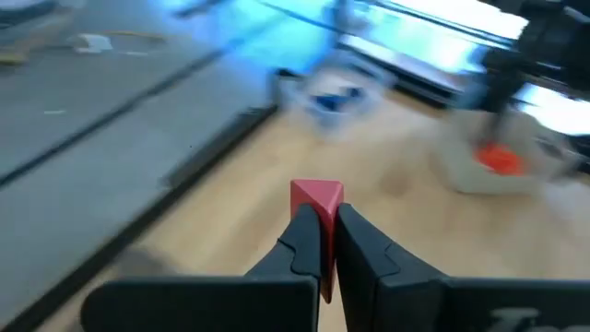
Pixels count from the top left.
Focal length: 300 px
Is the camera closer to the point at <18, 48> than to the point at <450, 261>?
no
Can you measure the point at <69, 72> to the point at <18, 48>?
about 0.51 meters
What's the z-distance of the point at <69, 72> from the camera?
about 2.02 meters
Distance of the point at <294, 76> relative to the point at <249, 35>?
about 2.24 meters
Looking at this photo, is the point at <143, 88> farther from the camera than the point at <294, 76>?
yes
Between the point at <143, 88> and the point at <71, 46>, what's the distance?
about 0.81 meters
